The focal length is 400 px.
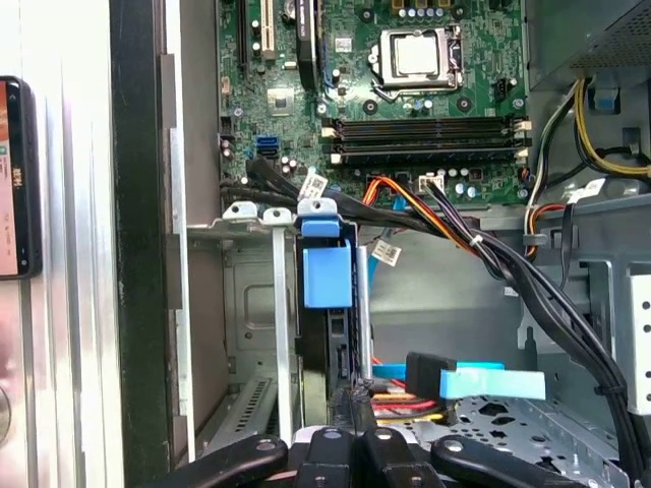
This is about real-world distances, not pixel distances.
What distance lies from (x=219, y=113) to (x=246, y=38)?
6.3cm

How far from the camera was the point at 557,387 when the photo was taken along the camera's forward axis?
294 millimetres

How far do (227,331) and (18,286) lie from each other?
18.3cm

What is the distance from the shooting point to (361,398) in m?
0.163

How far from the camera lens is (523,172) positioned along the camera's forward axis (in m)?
0.308

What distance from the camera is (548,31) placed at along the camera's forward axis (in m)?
0.299

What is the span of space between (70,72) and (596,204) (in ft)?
1.341

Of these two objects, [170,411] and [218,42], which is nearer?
[170,411]

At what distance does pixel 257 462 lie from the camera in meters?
0.102

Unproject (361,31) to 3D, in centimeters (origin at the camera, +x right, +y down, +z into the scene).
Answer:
(2.9, -17.4, 32.0)

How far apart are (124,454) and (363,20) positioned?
1.079 ft

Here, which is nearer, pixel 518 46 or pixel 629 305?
pixel 629 305

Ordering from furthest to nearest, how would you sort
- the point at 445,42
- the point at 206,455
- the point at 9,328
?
the point at 9,328 → the point at 445,42 → the point at 206,455

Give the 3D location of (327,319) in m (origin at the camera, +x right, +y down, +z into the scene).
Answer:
(0.001, 0.032, 0.183)

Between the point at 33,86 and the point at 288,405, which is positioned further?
the point at 33,86

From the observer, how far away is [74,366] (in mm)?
337

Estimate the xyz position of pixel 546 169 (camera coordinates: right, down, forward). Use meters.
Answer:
(0.175, -0.063, 0.315)

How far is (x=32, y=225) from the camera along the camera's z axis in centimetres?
32.7

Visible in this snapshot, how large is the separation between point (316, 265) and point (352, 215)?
8.5cm

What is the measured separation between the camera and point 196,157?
9.94 inches

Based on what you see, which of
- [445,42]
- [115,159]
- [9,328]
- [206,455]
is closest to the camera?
[206,455]

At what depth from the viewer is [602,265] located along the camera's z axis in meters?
0.305

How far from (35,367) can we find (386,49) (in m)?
0.391
